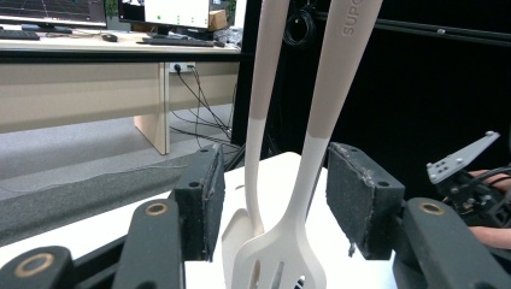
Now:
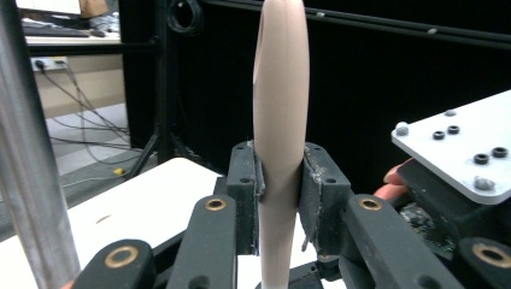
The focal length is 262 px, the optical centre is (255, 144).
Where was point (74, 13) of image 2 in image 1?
[203, 28]
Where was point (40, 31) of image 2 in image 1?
[181, 42]
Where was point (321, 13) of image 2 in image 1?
[442, 30]
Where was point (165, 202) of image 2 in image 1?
[287, 183]
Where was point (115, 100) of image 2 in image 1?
[225, 100]
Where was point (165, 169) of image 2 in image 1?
[282, 158]
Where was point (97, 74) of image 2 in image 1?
[214, 77]
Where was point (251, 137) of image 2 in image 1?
hidden
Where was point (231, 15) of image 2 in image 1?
hidden
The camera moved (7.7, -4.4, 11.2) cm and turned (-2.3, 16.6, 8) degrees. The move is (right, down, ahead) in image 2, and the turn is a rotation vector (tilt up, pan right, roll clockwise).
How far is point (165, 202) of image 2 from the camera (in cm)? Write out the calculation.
In image 1: (287, 183)
Lens distortion: small
Without the rotation = (287, 183) rotated by (2.3, -16.6, -8) degrees = (215, 173)
Shift in x = 215 - 165 = 50 px
Pixels from centre = 215 - 255 = -40 px
Depth = (focal length * move right - pixels from centre * move ahead) / shift = (262 * 7.7 - (-40) * 11.2) / 50 = (2017.4 - (-448)) / 50 = 2465.4 / 50 = 49.3 cm
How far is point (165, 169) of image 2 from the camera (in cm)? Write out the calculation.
In image 1: (282, 158)
Lens distortion: small
Without the rotation = (282, 158) rotated by (2.3, -16.6, -8) degrees = (207, 149)
Shift in x = 207 - 165 = 42 px
Pixels from centre = 207 - 255 = -48 px
Depth = (focal length * move right - pixels from centre * move ahead) / shift = (262 * 7.7 - (-48) * 11.2) / 42 = (2017.4 - (-537.6)) / 42 = 2555 / 42 = 60.8 cm
